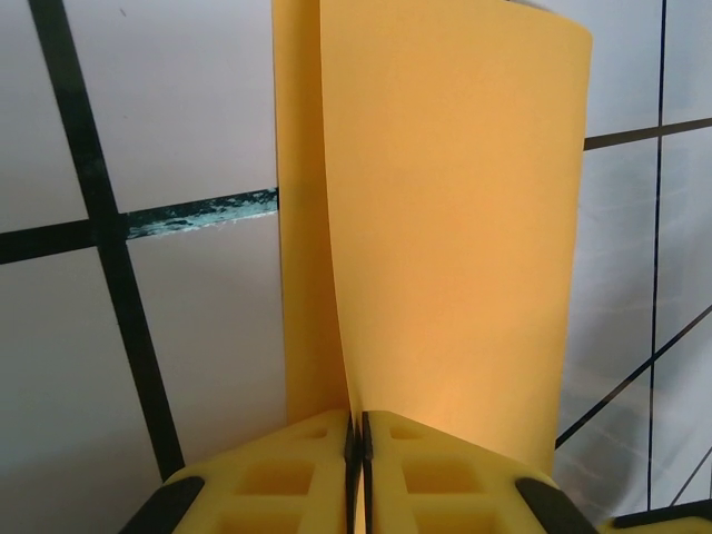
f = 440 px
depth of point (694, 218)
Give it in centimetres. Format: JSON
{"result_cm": 21.0}
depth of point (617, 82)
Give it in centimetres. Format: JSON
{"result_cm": 14.9}
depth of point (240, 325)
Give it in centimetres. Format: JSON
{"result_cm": 7.8}
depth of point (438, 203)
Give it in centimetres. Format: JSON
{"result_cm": 10.3}
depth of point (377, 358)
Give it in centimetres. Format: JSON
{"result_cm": 9.6}
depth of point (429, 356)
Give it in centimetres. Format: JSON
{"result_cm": 10.5}
